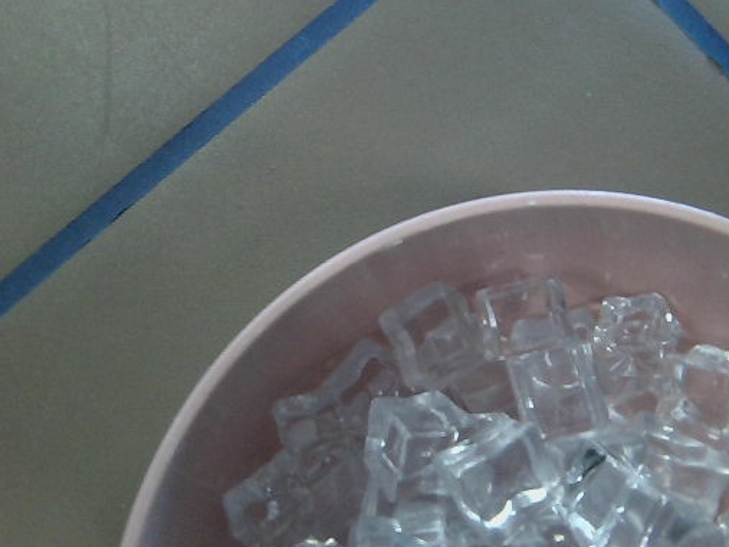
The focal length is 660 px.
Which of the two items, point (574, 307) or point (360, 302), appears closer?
point (360, 302)

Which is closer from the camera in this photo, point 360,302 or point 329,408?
point 360,302

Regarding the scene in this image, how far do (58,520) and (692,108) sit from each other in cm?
27.9

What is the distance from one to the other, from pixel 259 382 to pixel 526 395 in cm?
7.4

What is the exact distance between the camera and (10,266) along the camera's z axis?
0.814 ft

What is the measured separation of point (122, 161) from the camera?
25.2cm

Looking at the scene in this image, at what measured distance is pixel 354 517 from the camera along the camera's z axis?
7.55 inches

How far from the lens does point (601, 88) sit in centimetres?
25.2

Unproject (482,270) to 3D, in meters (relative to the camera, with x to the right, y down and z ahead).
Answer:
(0.032, -0.001, 0.181)

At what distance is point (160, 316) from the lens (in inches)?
9.66

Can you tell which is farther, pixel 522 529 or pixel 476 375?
pixel 476 375

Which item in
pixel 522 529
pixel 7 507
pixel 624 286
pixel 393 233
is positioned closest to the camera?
pixel 393 233

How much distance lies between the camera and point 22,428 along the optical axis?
0.793 ft

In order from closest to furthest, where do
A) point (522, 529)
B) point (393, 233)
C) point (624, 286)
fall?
point (393, 233), point (522, 529), point (624, 286)

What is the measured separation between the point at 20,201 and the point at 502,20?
0.19 meters

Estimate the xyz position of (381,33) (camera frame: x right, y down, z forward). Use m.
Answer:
(0.007, -0.092, 0.256)

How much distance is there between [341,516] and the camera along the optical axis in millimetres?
191

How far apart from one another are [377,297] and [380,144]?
0.302 feet

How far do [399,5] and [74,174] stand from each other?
0.14 meters

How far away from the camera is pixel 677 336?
0.19 meters

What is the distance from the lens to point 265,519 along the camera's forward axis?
18.7 centimetres

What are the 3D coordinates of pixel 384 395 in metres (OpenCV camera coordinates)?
(0.006, 0.036, 0.193)

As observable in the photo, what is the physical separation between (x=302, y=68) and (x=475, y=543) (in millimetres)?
178
